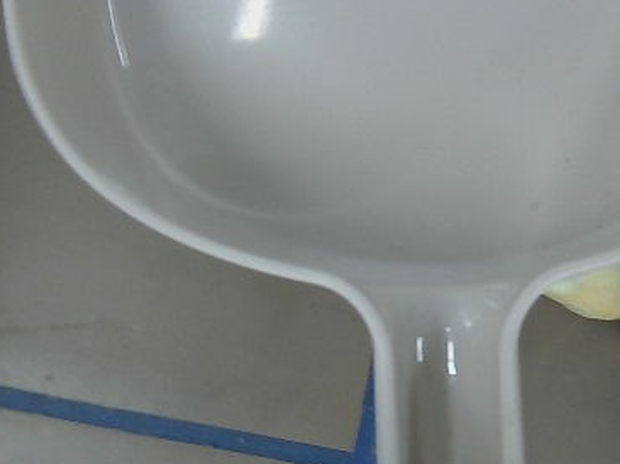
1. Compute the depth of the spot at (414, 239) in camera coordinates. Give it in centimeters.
~21.9 centimeters.
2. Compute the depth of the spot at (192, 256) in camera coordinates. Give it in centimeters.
~38.4 centimeters.
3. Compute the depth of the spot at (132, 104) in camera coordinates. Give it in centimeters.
~23.1 centimeters.
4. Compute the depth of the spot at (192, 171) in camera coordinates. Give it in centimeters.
~22.8 centimeters.
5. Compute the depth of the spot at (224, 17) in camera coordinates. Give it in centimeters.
~23.9 centimeters.
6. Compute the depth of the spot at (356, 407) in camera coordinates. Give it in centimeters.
~38.5 centimeters.
